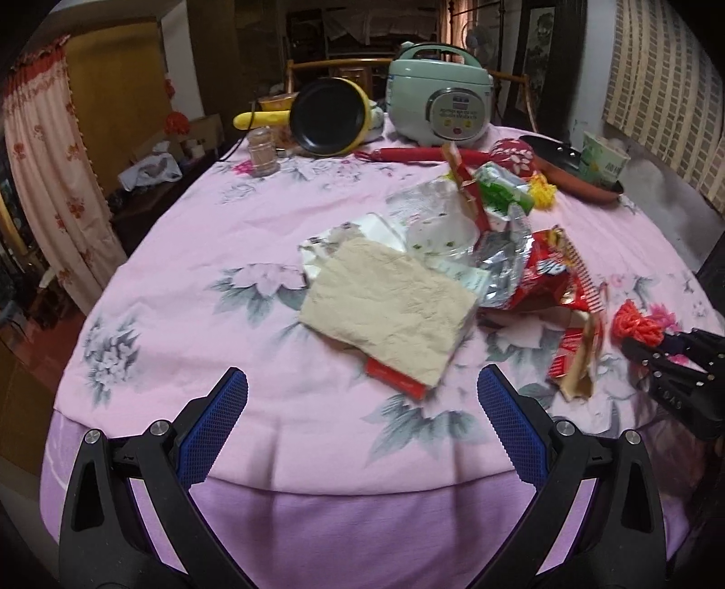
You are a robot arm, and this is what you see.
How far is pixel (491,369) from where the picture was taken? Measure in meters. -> Around 0.099 m.
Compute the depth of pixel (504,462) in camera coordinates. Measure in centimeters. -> Around 13.2 cm.
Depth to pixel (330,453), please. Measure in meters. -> Around 0.146 m.
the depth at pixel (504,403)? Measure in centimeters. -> Around 8.3 cm.
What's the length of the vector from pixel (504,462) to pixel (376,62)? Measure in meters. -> Around 1.298 m.
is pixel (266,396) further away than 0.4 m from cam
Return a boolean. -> False
